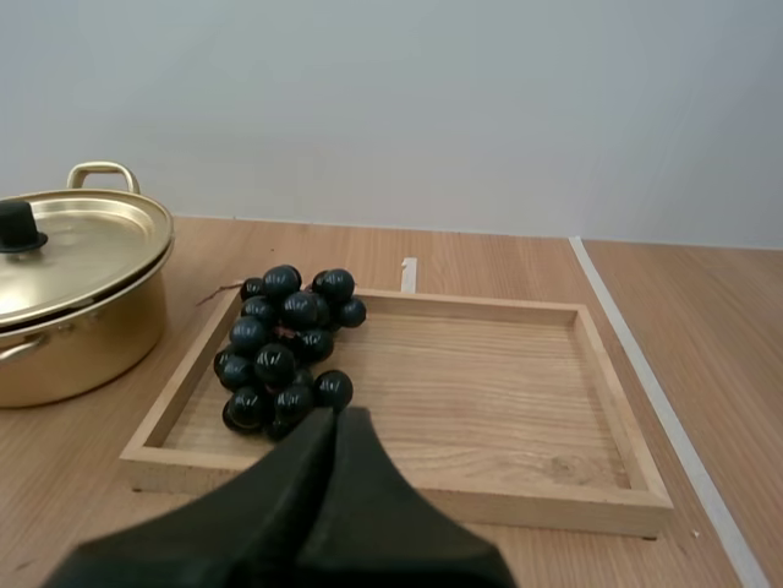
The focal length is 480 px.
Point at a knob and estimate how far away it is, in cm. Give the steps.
Position in the image: (20, 235)
Opposite edges: (23, 201), (23, 251)
Size in the image = 251 - 201 = 50 px
True size ≈ 3.0 cm
Depth = focal length · true size / size in the image = 480 · 3.0 / 50 = 28.8 cm
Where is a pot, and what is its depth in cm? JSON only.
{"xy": [86, 251], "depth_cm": 28.9}
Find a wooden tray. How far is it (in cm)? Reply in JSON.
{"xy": [496, 398], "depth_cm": 28.9}
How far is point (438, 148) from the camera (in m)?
0.444
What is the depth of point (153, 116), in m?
0.444
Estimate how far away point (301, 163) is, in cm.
46.2
